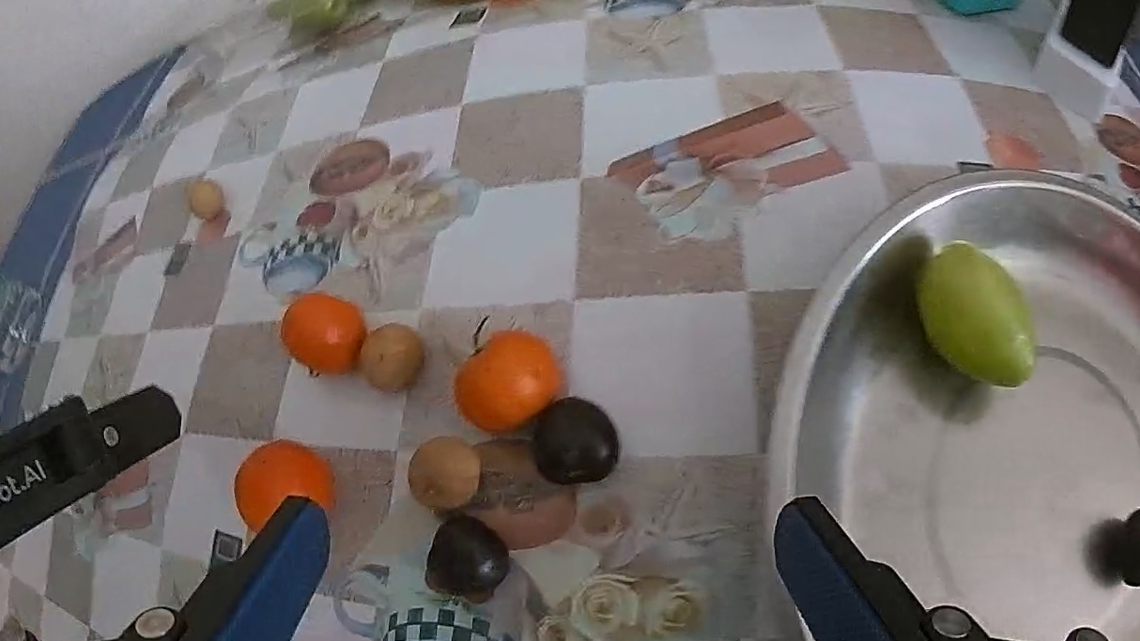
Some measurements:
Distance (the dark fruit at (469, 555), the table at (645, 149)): 18.0 centimeters
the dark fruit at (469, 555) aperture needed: 2.7 centimeters
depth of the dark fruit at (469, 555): 17.2 centimeters
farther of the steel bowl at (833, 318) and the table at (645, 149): the table
